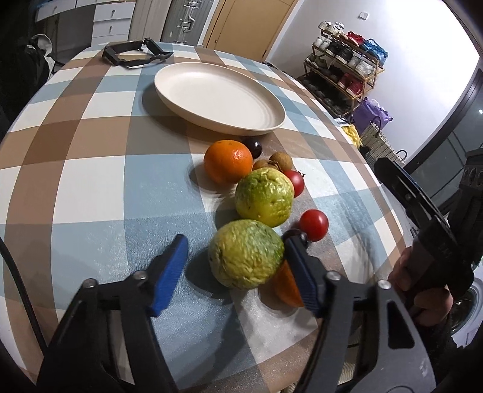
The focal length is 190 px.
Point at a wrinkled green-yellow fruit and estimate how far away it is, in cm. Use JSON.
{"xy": [245, 251], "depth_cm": 9.7}
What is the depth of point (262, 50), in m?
2.021
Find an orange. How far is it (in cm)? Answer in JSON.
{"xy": [228, 161], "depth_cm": 14.5}
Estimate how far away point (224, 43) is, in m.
1.784
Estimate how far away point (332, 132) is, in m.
0.378
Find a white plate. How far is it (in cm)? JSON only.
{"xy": [219, 99], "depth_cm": 25.5}
